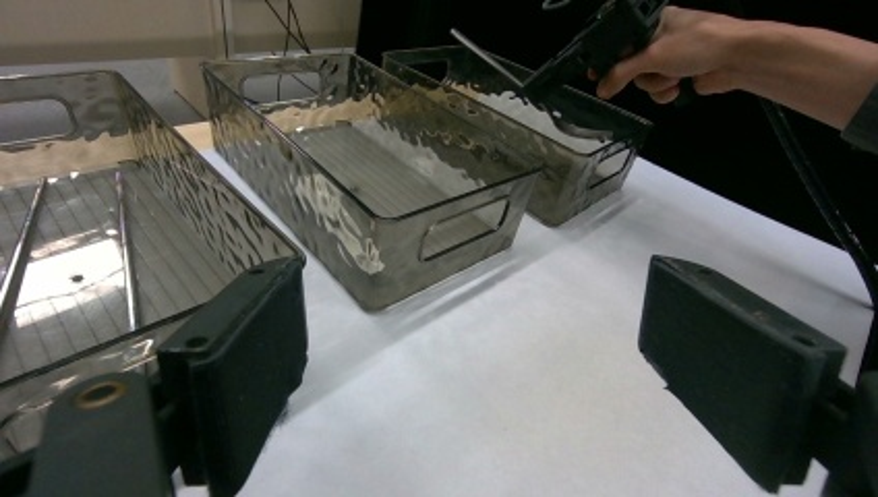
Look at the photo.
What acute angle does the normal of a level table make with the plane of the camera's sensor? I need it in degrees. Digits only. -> 37
